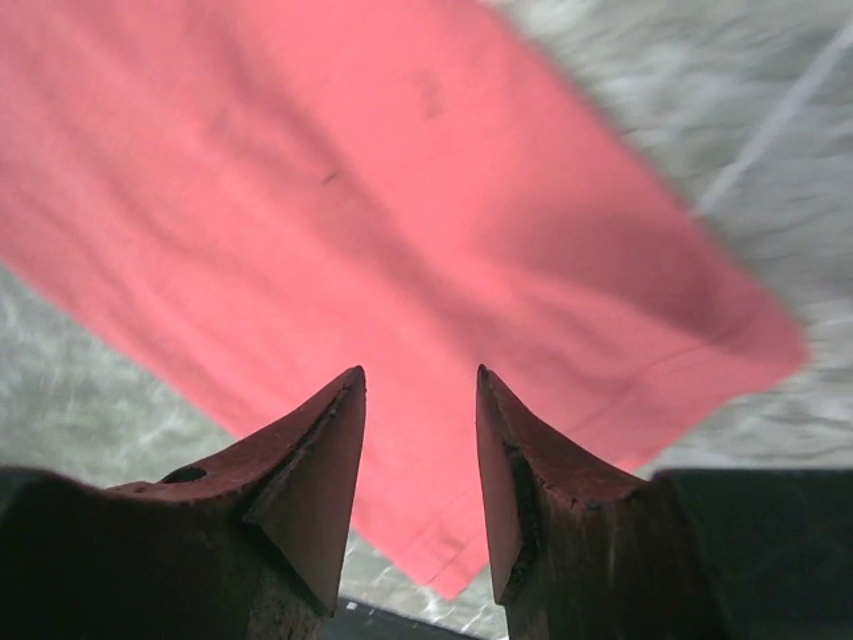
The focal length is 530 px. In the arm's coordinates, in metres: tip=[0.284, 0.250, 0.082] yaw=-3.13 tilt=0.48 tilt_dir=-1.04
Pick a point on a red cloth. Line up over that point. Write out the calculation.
Red cloth: pixel (271, 194)
Where the gripper would land: (470, 286)
Gap right in the image: about -0.083 m
Gap up in the image: about 0.034 m
Image right, in the arm's axes = (cos(yaw), sin(yaw)) = (cos(-3.13), sin(-3.13)) = (-1.000, -0.012)
Image up, in the arm's axes = (-sin(yaw), cos(yaw)) = (0.012, -1.000)
Move = gap right * image right + gap up * image up = -0.083 * (-1.000, -0.012) + 0.034 * (0.012, -1.000) = (0.083, -0.033) m
Goal = tip + move = (0.284, 0.250) + (0.083, -0.033) = (0.367, 0.217) m
Length of the move = sqrt(0.083^2 + (-0.033)^2) = 0.089 m
Already lined up (within 0.02 m)? 0.089 >= 0.02, so no
